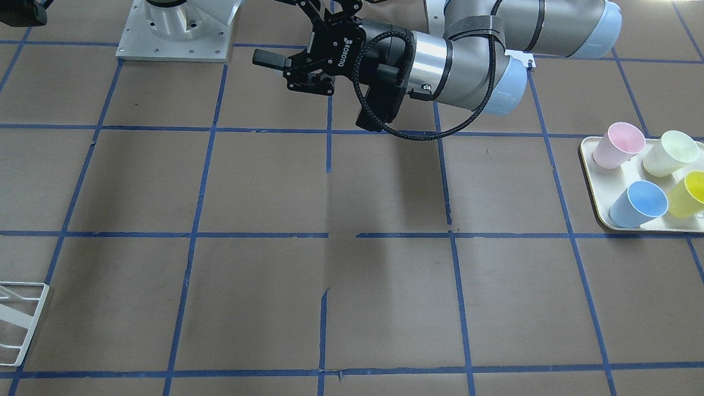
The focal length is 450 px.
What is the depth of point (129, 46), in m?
1.04
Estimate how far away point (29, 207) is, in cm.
85.5
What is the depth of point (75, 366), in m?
0.72
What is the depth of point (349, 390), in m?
0.72
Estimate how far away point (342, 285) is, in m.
0.81
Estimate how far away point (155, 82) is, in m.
1.01
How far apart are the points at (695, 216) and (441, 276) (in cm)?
54.0
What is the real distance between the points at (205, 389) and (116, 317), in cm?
20.4
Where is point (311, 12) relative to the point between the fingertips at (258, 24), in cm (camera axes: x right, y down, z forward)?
6.3, -0.4, -2.8
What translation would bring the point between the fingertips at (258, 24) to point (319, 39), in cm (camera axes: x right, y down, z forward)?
6.9, 1.6, 0.1
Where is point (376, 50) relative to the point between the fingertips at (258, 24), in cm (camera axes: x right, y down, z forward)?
13.3, 3.2, -0.8
